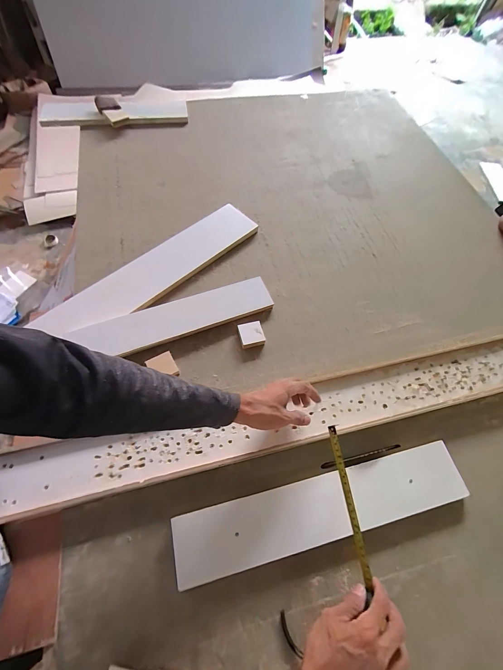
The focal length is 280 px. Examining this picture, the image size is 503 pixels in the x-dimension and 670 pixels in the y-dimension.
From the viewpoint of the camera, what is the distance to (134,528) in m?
0.451

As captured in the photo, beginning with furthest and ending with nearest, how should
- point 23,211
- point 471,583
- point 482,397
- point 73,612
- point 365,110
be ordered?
point 23,211
point 365,110
point 482,397
point 471,583
point 73,612

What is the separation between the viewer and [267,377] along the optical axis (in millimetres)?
583

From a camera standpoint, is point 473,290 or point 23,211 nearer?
point 473,290

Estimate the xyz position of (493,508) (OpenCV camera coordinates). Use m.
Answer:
(0.423, 0.304, 0.489)

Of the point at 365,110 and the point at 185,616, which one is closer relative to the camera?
the point at 185,616

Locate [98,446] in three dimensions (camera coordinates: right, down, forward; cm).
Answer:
(-26.7, 19.5, 48.8)

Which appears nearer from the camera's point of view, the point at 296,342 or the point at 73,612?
the point at 73,612

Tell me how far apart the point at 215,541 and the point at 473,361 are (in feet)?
2.011

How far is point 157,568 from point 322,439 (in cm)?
33.6

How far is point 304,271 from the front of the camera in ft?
2.339

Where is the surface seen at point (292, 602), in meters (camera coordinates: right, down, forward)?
(0.062, 0.402, 0.420)

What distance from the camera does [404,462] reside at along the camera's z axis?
1.653ft

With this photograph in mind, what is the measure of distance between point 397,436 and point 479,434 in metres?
0.161

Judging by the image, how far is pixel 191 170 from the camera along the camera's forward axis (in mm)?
826

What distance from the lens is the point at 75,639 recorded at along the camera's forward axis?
39.2cm

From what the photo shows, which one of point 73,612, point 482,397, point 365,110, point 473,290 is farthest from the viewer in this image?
point 365,110

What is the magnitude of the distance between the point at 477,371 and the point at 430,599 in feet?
1.363

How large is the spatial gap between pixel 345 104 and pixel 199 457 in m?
1.242

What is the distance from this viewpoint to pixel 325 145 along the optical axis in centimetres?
91.8

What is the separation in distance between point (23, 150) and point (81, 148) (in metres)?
1.593

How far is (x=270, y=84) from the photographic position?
2.204m

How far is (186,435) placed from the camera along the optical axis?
50.5 cm
